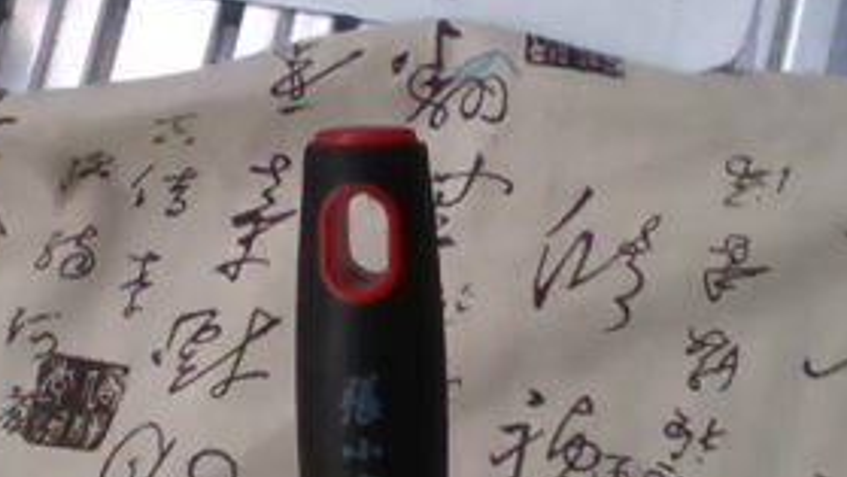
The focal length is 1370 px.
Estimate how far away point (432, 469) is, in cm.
14.9
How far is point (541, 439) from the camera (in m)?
0.421
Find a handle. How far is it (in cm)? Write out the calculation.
Position in the image: (368, 311)
Edges: (299, 442), (444, 442)
Span in pixels = 444 − 299 = 145 px
Real span ≈ 1.6 cm
Distance = focal length × real span ÷ span in pixels = 1370 × 1.6 ÷ 145 = 15.1 cm
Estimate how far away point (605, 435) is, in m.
0.419
